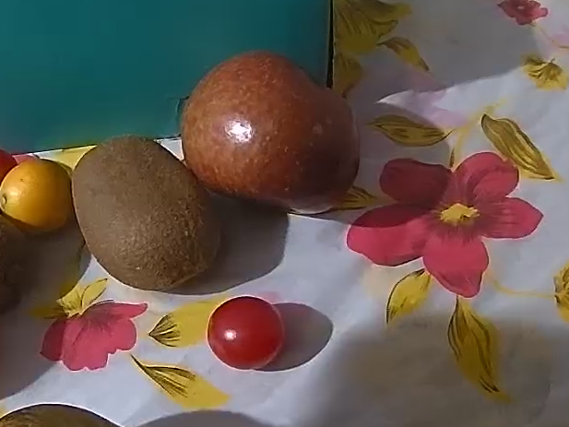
Vertical direction only, in the image: which way is the red fruit at 245,329 from the yellow tomato at 36,196, up or down?
Options: down | up
-> down
With the gripper fingers opening to 10 millimeters, is the red fruit at 245,329 too wide to fit between them?
Options: No | Yes
-> Yes
As the image shows it, is the yellow tomato at 36,196 left or right of the red fruit at 245,329?
Options: right | left
-> left
